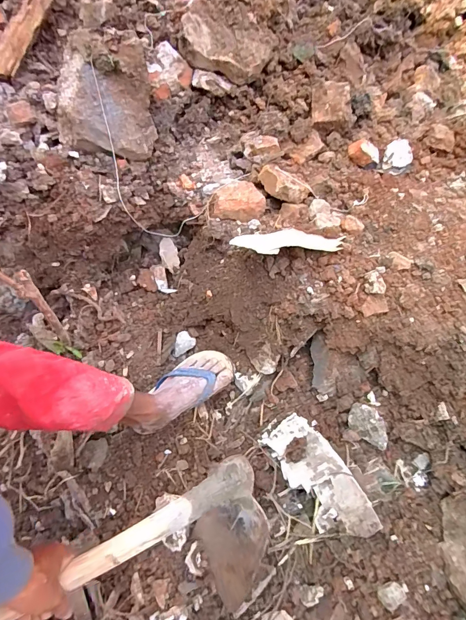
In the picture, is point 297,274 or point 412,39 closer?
point 297,274

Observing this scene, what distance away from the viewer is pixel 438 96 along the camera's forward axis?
46.95 inches

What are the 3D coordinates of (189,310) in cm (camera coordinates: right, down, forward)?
(-10.5, 0.1, 85.5)

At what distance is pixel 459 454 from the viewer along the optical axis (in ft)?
2.120

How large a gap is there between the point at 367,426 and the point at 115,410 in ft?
1.596

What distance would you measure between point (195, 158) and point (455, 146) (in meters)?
0.728

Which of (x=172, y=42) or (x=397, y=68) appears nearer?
(x=172, y=42)

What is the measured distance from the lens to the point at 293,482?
0.722 metres

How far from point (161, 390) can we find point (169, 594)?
14.96 inches

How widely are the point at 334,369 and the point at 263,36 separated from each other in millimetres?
899

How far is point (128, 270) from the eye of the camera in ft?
3.146

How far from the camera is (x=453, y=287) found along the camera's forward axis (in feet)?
2.331

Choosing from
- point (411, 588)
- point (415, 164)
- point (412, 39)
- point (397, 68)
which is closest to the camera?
point (411, 588)

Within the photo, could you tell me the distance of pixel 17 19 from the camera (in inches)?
34.32

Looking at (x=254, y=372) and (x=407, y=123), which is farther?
(x=407, y=123)

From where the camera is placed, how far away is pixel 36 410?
0.476m

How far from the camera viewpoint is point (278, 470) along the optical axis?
2.583ft

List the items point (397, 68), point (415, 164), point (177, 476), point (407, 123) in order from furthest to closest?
point (397, 68), point (407, 123), point (415, 164), point (177, 476)

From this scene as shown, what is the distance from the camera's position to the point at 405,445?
0.712 metres

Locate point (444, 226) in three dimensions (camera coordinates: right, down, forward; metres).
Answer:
(0.474, -0.187, 0.794)

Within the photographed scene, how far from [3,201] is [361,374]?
949mm

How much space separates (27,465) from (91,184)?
0.695 m

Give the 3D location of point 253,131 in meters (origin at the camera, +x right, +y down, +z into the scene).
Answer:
(0.054, -0.476, 0.952)
